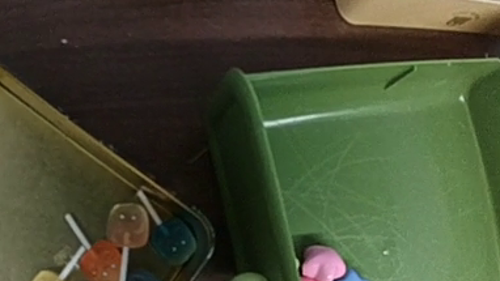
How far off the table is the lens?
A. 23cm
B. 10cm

A

